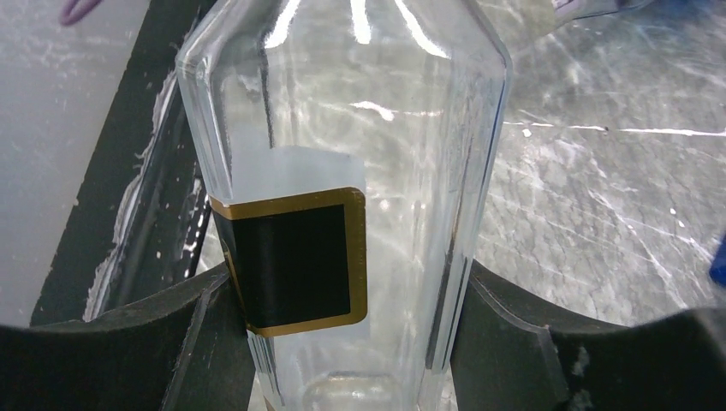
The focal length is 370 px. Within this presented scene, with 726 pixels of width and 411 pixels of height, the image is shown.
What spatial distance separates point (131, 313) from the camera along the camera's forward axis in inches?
3.01

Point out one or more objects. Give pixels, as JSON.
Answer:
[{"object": "bottle", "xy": [360, 128]}]

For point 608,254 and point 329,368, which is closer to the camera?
point 329,368

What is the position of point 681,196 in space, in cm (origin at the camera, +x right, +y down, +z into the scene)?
(24.0, -0.6, 28.2)

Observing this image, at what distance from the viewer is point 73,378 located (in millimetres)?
52

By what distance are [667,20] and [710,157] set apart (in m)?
0.14

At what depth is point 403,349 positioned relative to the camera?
0.274 ft

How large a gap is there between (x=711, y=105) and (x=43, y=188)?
1.880 feet

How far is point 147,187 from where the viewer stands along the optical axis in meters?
0.31

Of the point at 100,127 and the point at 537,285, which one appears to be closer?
the point at 537,285

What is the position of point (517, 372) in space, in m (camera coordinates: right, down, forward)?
(0.026, 0.030, 0.066)

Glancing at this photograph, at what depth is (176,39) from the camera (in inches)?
14.36

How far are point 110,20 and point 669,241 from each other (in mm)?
548

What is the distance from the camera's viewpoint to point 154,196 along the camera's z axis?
12.28 inches

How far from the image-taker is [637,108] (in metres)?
0.31

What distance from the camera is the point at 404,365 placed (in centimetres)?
8.5

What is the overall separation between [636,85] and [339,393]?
0.36m
